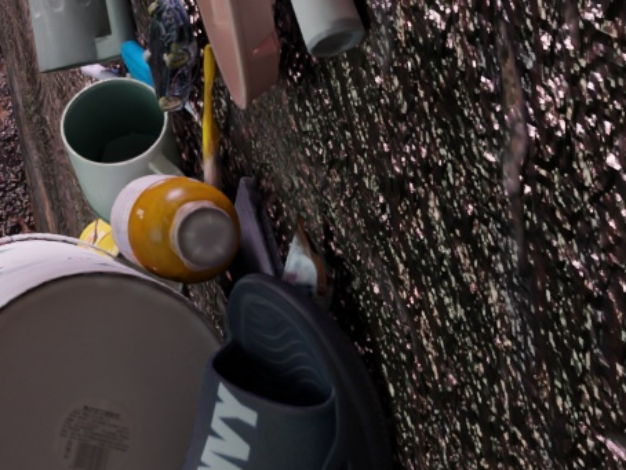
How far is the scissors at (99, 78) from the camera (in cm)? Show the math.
Opposite edges: (100, 64), (100, 241)
Actual span across the line of sight ~ 17.3 cm
Apparent span = 241 - 64 = 177 px
Focal length ~ 1270 px
Distance = focal length * actual span / apparent span = 1270 * 17.3 / 177 = 124.1 cm
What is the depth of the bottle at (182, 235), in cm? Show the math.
Opposite edges: (110, 228), (239, 228)
Actual span across the line of sight ~ 8.4 cm
Apparent span = 239 - 110 = 129 px
Distance = focal length * actual span / apparent span = 1270 * 8.4 / 129 = 82.7 cm
